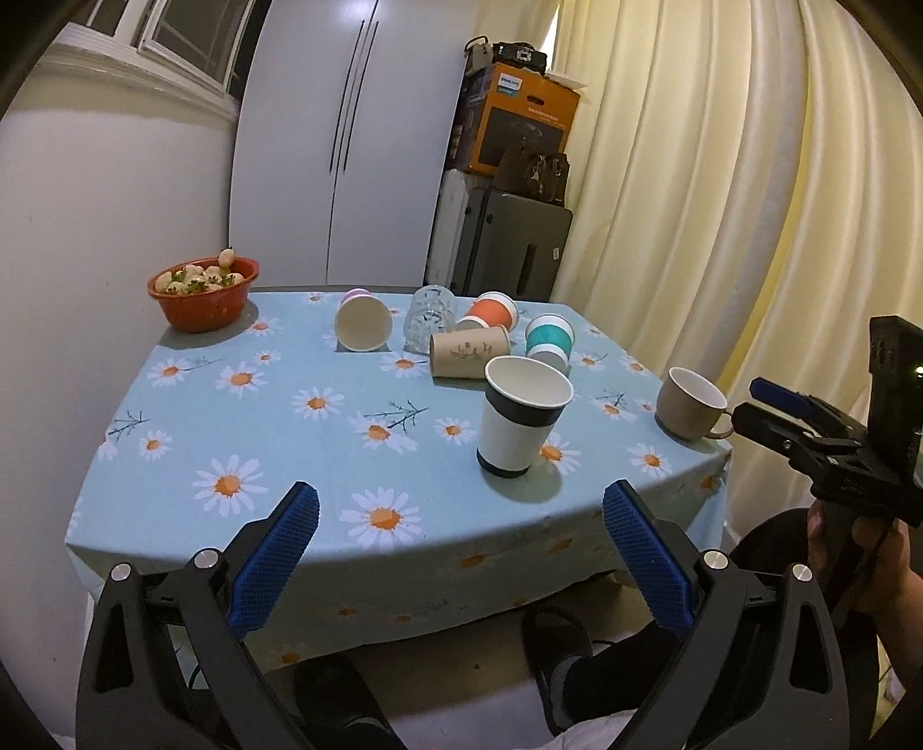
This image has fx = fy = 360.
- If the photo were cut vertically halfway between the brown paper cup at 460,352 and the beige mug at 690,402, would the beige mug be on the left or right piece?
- right
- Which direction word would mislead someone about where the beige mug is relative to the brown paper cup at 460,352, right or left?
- left
